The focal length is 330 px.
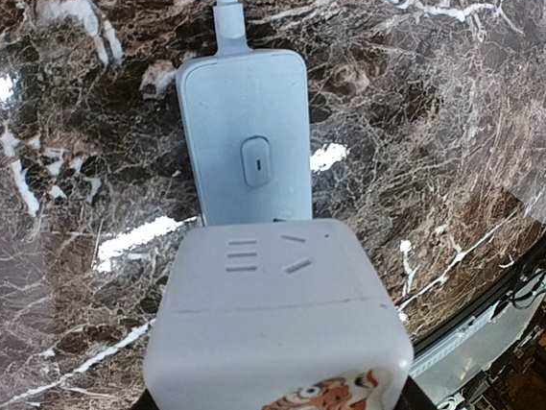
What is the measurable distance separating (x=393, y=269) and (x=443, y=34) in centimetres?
16.8

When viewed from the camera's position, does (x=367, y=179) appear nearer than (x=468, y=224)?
Yes

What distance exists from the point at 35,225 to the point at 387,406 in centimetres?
14.7

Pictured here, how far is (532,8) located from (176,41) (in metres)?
0.262

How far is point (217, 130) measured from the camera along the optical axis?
105 millimetres

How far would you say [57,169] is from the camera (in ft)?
0.372

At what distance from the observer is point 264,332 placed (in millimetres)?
60

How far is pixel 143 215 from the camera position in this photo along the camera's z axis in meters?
0.139

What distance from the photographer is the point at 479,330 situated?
0.439 metres

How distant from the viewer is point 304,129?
118mm

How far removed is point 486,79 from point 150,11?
209mm

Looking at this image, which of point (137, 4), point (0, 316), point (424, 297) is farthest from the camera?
point (424, 297)

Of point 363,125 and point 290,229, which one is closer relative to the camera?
point 290,229

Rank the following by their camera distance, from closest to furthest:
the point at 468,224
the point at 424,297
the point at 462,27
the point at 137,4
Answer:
the point at 137,4
the point at 462,27
the point at 468,224
the point at 424,297

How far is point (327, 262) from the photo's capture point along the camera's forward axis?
0.081m

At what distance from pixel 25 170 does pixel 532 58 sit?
13.41 inches

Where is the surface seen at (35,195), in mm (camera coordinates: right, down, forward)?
(-100, -4, 114)

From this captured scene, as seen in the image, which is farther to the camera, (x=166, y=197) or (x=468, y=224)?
(x=468, y=224)

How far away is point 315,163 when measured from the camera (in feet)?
0.528

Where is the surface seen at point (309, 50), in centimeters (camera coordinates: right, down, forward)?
(1.6, -6.7, 13.1)

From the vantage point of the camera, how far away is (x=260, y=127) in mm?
111

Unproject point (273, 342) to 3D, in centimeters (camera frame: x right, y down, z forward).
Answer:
(0.0, 2.6, 5.8)

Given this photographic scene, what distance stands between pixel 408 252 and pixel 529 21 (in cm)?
21.1
